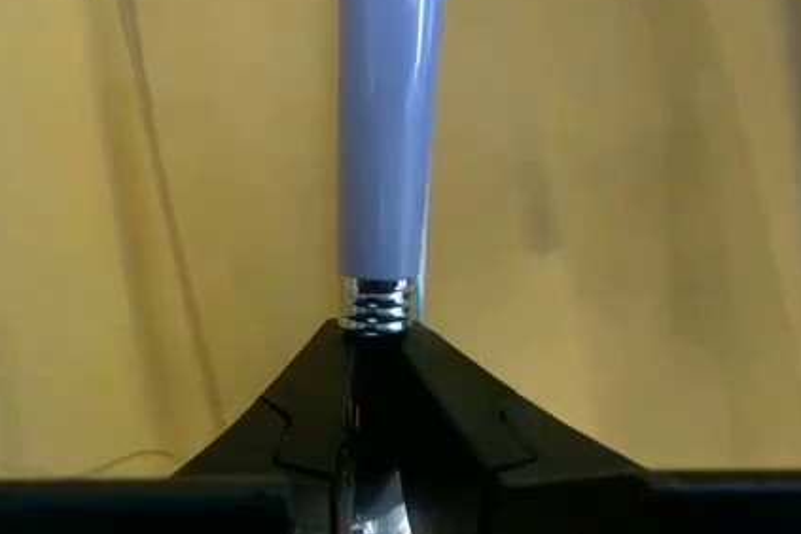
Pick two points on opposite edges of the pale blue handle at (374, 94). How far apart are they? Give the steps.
Physical size ≈ 1.4 cm
Edge pixels: (341, 94), (434, 95)
Size in the image = √((434 - 341)² + (95 - 94)²) = 93 px
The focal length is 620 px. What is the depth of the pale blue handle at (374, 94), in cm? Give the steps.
Distance = focal length × physical size / size in the image = 620 × 1.4 / 93 = 9.3 cm
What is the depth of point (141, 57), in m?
0.130
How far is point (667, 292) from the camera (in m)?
0.151
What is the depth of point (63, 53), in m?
0.127
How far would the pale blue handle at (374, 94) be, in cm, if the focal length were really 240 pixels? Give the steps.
Distance = focal length × physical size / size in the image = 240 × 1.4 / 93 = 3.6 cm
